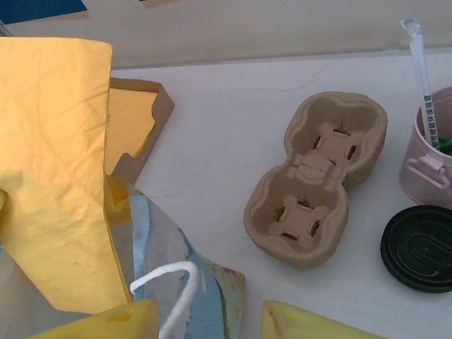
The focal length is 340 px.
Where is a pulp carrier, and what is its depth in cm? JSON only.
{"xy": [314, 191], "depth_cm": 39.4}
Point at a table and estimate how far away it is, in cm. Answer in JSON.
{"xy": [224, 136], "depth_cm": 56.3}
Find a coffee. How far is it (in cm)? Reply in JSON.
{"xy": [430, 247], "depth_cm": 36.3}
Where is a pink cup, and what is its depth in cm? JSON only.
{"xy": [434, 161], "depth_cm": 32.7}
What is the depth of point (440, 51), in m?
0.502
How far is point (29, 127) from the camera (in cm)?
19.0
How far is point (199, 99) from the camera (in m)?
0.622
